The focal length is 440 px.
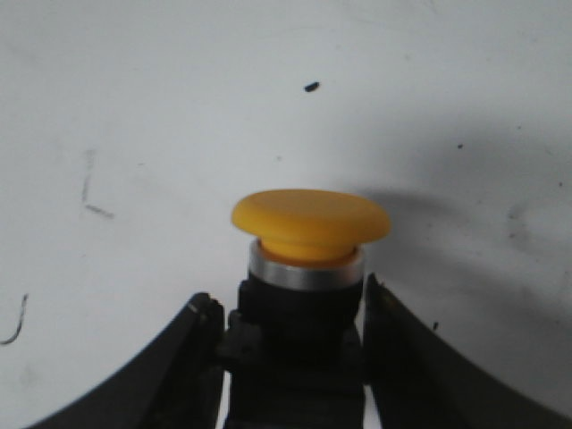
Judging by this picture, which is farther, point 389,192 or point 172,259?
point 172,259

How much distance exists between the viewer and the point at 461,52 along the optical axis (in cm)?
15.3

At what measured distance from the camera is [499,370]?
157 mm

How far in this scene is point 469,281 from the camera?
0.158 metres

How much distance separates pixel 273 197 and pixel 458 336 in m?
0.094

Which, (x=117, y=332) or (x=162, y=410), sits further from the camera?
(x=117, y=332)

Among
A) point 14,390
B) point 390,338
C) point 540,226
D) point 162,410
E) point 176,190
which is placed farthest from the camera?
point 14,390

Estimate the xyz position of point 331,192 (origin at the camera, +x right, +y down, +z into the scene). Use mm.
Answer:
(14, -3, 130)

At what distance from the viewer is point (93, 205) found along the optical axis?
0.210 m

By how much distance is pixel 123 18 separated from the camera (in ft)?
0.644

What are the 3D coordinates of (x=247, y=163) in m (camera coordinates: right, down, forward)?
(-0.015, -0.017, 0.182)

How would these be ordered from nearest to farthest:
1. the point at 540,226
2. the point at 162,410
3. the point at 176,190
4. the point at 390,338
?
1. the point at 162,410
2. the point at 390,338
3. the point at 540,226
4. the point at 176,190

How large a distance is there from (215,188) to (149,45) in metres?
0.069

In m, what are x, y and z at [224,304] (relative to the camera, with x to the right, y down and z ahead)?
(-0.025, 0.043, 0.191)

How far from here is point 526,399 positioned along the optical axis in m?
0.068

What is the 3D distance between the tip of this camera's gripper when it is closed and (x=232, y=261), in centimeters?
7.6

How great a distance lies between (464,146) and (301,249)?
87 millimetres

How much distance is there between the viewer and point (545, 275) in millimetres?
150

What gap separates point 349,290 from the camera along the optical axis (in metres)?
0.099

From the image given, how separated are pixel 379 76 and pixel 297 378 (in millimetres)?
113

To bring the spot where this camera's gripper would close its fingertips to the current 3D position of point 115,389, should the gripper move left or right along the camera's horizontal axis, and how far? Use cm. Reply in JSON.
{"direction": "left", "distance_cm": 3.0}

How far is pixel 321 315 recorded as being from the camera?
9.7 cm

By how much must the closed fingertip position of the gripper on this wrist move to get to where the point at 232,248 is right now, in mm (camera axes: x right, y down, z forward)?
(-24, -13, 71)

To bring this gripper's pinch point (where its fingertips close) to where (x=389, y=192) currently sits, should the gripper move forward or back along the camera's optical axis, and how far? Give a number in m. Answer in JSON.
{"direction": "forward", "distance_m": 0.048}

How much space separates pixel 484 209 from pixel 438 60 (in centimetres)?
5.5

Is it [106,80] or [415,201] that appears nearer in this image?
[415,201]

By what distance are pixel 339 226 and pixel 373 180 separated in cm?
7.2
